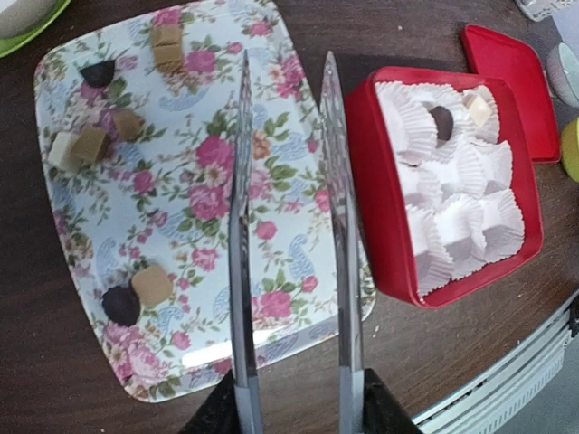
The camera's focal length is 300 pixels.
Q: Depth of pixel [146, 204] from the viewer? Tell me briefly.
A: In camera coordinates, pixel [146, 204] has a depth of 20.3cm.
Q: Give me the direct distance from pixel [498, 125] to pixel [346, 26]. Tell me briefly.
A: The straight-line distance between pixel [498, 125] and pixel [346, 26] is 19.0cm.
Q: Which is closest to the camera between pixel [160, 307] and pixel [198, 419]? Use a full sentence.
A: Of pixel [198, 419] and pixel [160, 307], the one nearer the lens is pixel [198, 419].
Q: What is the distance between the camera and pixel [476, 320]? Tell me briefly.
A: Judging by eye, pixel [476, 320] is 29.1cm from the camera.
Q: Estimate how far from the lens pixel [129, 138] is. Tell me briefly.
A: Pixel [129, 138] has a depth from the camera of 19.0cm.
